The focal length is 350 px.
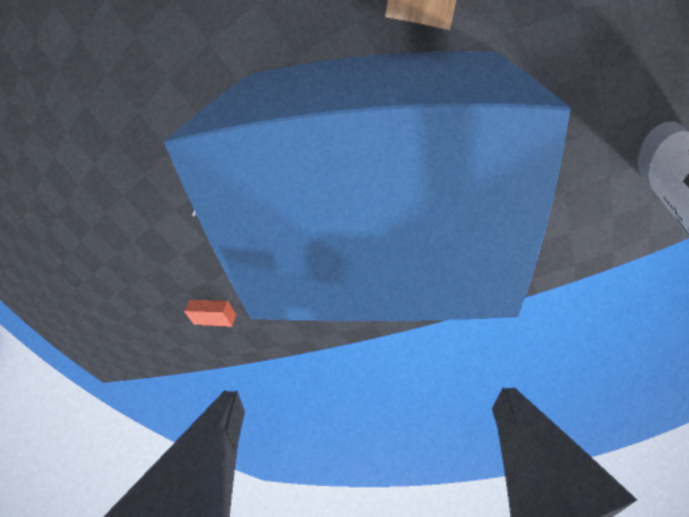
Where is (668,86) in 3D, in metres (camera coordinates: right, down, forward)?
(0.201, -0.107, 0.130)

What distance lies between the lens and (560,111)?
85 mm

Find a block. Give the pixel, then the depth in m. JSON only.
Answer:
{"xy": [210, 313], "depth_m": 0.320}

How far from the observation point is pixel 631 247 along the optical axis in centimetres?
21.8

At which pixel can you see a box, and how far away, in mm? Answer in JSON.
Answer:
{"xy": [377, 186], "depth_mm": 114}

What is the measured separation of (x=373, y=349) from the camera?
1.48 meters

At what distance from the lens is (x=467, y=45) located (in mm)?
150

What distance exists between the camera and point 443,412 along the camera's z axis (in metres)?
1.92

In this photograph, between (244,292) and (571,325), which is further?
(571,325)

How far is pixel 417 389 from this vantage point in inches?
67.67

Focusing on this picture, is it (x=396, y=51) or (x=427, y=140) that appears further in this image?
(x=396, y=51)

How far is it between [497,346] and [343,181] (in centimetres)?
147.8

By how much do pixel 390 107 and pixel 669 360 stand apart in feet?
7.89

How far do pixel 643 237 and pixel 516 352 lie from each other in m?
1.36

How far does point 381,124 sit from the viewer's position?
98 mm

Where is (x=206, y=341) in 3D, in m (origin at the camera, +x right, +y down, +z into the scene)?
(-0.168, 0.101, 0.393)

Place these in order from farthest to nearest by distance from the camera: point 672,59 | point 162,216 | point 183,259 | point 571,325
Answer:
point 571,325
point 183,259
point 162,216
point 672,59

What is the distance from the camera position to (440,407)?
1.86 metres

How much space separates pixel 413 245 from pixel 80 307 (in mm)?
498
